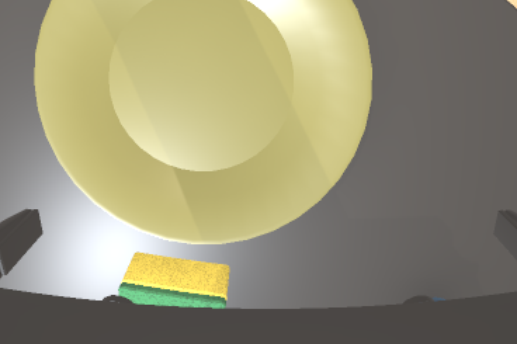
The left-right offset of the plate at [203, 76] with respect to the end effector is 0.03 m left.
The side-to-side move that centers the gripper on the spot at [365, 222] is 0.06 m right.
To be aimed dead at the plate, I should move in my camera view up.
From the current fingertip position, the spot at [512, 76] is reached by moving 0.15 m right, 0.01 m up and 0.16 m forward.
In the gripper's forward direction, the gap from the tips to the plate measures 0.15 m.
